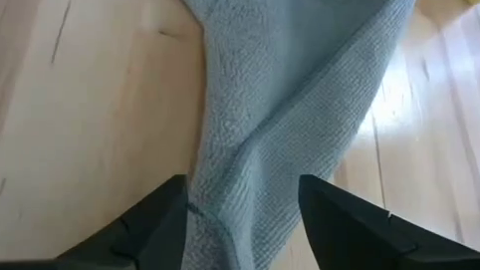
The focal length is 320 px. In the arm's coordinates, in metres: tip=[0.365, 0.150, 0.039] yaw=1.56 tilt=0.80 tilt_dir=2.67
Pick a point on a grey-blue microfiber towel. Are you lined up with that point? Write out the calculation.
Grey-blue microfiber towel: at (303, 15)
Where the gripper would land if it went straight down: (216, 200)
Error right in the picture ~ 0.061 m
Error up in the picture ~ 0.121 m
Picture right, in the arm's axes = (cos(yaw), sin(yaw)) = (cos(1.56), sin(1.56)) = (0.011, 1.000)
Picture up, in the arm's axes = (-sin(yaw), cos(yaw)) = (-1.000, 0.011)
Move = error right * picture right + error up * picture up = 0.061 * (0.011, 1.000) + 0.121 * (-1.000, 0.011) = (-0.120, 0.062) m
Target = tip + move = (0.365, 0.150) + (-0.120, 0.062) = (0.245, 0.212) m
Length of the move = sqrt((-0.120)**2 + 0.062**2) = 0.135 m
Lined up (within 0.02 m)? 0.135 >= 0.02, so no
